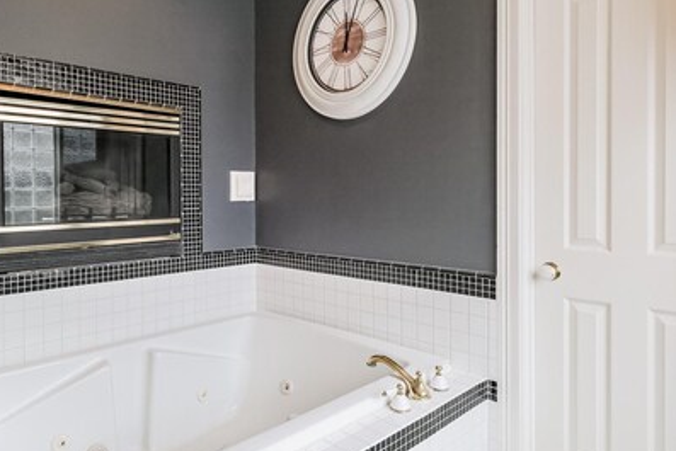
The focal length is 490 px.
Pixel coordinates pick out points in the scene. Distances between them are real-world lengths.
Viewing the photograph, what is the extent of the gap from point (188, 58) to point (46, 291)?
1.25m

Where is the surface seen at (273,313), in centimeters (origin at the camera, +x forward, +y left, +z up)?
(254, 35, -46)

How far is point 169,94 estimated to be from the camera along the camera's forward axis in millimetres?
2207

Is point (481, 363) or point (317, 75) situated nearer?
point (481, 363)

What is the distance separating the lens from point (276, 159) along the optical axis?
253cm

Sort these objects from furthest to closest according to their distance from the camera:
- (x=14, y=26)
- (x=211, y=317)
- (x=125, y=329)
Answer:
(x=211, y=317) > (x=125, y=329) > (x=14, y=26)

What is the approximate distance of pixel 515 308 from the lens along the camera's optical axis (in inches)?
72.1

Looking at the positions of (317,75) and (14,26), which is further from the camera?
(317,75)

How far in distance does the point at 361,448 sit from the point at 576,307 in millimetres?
909

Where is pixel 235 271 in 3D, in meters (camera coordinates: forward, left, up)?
(2.57, 0.56, -0.24)

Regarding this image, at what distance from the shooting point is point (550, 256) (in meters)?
1.81

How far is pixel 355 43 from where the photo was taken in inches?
84.5

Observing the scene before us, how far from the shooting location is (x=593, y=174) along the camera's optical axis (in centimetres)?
170

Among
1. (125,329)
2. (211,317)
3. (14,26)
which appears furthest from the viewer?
(211,317)

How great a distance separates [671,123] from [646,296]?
53cm

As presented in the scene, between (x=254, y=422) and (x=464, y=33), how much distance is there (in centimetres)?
185

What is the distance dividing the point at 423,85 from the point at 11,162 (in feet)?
5.38

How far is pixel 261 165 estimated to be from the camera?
8.58ft

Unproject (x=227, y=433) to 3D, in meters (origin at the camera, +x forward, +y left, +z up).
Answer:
(2.16, 0.50, -0.91)

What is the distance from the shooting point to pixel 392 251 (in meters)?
2.14

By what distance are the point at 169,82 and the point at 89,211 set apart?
715 millimetres

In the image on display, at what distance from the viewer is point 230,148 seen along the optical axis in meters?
2.52

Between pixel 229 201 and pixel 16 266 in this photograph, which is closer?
pixel 16 266
